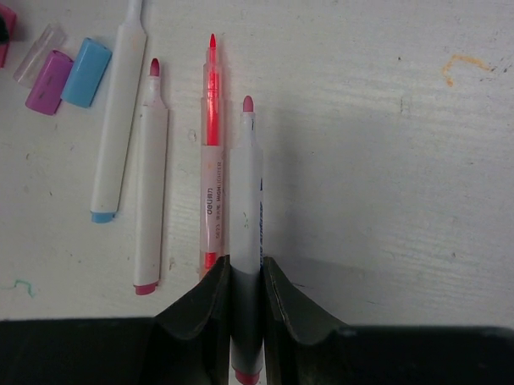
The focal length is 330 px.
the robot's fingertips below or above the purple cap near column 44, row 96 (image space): below
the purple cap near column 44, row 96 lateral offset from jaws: left by 3.9 inches
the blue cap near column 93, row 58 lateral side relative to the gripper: left
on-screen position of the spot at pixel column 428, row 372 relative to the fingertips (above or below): below
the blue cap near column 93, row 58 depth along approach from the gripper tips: 2.7 inches
